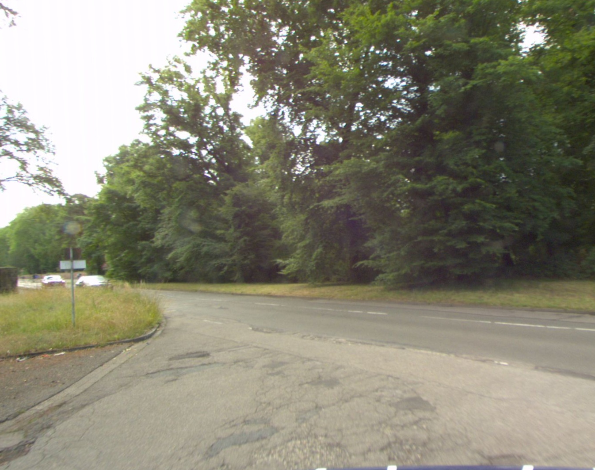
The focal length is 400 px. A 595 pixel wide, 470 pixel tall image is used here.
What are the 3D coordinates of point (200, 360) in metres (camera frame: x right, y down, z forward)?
(-1.82, 2.51, 8.54)

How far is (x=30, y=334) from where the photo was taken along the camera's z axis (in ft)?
35.4

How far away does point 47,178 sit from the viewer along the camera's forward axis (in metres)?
57.1

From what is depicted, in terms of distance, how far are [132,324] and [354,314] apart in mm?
6238

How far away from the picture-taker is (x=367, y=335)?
29.5 feet

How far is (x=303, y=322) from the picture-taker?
39.4 ft

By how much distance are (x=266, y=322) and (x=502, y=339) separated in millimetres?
7279

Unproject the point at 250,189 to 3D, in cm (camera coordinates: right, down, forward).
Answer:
(-350, -381, 3641)

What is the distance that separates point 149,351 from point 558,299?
1220 centimetres

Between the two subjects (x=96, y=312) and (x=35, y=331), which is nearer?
(x=35, y=331)

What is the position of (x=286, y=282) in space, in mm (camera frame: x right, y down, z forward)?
(-603, 3888, 33874)

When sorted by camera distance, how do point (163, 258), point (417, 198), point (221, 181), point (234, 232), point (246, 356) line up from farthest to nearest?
point (163, 258) → point (221, 181) → point (234, 232) → point (417, 198) → point (246, 356)

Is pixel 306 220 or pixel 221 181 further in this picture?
pixel 221 181

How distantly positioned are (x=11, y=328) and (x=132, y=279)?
42.1m

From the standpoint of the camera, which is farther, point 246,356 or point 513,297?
point 513,297

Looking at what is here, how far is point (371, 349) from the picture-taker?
7505 mm

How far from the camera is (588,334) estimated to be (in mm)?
7483

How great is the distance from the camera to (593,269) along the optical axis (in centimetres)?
1601

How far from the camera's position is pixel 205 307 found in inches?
759

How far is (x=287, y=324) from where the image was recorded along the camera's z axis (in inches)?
471

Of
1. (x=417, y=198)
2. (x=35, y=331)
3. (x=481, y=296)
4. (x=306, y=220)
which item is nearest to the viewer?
(x=35, y=331)

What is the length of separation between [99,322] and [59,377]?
3697mm

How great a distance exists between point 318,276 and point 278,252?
6960 millimetres
